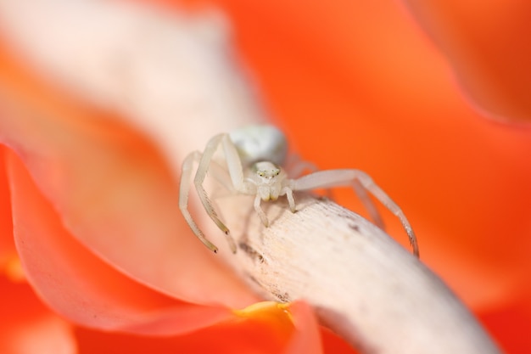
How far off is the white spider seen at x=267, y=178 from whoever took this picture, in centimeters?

8.0 centimeters

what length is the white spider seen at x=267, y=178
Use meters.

0.017 meters

